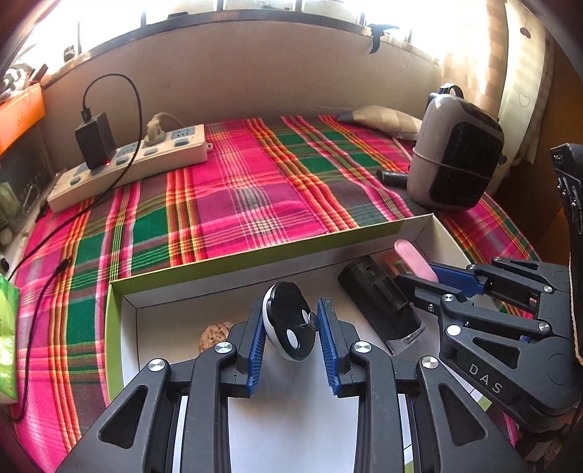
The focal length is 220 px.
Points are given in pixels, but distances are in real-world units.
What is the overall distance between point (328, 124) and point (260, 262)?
1.072ft

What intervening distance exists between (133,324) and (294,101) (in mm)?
433

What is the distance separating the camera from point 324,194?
0.707ft

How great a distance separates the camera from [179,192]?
7.97 inches

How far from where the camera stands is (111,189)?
0.206 m

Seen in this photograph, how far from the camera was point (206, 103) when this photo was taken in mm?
318

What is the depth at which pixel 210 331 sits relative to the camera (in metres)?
0.103

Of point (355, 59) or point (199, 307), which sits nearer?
point (199, 307)

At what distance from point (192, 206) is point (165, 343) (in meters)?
0.123

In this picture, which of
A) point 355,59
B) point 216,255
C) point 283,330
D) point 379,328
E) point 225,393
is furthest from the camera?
point 355,59

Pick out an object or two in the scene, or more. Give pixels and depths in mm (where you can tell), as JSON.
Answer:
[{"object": "plaid cloth", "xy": [237, 197], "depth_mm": 201}, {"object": "white power strip", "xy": [164, 159], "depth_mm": 216}, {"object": "walnut", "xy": [213, 335], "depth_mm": 102}, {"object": "green packet", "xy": [7, 328]}]

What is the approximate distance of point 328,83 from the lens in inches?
13.88

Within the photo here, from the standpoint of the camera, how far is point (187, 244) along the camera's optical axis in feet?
0.533

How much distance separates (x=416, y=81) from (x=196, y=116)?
20.08 inches

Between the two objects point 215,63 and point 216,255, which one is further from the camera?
point 215,63

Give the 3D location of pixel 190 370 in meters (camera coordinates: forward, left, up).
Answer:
(0.069, 0.038, -0.046)

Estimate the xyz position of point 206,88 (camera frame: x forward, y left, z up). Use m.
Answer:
(0.298, 0.147, 0.277)

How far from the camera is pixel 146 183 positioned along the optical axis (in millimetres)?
212
